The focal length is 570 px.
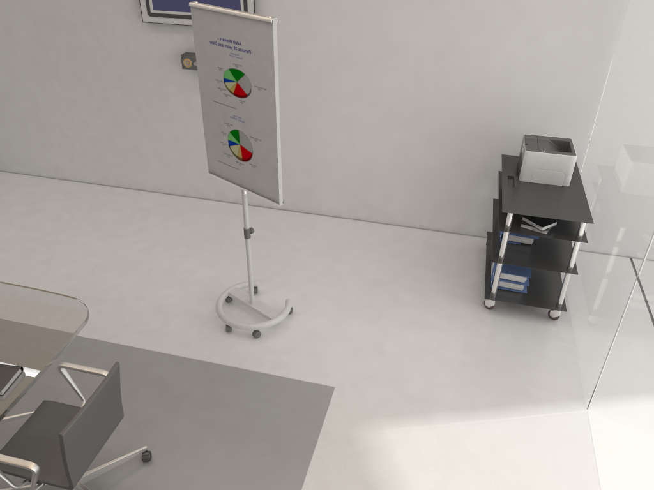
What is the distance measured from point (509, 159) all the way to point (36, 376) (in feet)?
11.7

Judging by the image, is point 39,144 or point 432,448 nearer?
point 432,448

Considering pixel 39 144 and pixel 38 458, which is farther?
pixel 39 144

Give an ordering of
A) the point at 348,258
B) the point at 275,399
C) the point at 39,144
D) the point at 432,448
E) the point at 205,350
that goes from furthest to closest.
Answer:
1. the point at 39,144
2. the point at 348,258
3. the point at 205,350
4. the point at 275,399
5. the point at 432,448

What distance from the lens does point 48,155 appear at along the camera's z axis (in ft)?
19.2

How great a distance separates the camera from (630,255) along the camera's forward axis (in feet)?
9.96

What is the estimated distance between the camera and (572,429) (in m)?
3.30

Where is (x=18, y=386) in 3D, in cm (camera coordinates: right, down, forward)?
(-139, 64, 256)

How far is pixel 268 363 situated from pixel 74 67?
3455mm

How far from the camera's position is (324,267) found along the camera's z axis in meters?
4.66

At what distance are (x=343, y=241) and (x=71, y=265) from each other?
2276 mm

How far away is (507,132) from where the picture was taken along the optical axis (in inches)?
179

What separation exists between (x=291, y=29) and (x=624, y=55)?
2441mm

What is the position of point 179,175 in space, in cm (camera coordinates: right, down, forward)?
(-146, -68, 557)

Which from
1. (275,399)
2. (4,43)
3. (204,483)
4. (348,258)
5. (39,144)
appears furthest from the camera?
(39,144)

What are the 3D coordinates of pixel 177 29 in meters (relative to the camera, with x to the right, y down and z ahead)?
(-1.27, -1.82, 4.79)

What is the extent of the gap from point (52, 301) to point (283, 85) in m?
2.66

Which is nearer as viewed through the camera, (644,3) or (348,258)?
(644,3)

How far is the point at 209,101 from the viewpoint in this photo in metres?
3.44

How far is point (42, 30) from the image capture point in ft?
16.8

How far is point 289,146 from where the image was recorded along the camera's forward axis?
201 inches

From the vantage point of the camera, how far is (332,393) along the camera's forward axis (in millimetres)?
3496

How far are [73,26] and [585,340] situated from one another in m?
4.87
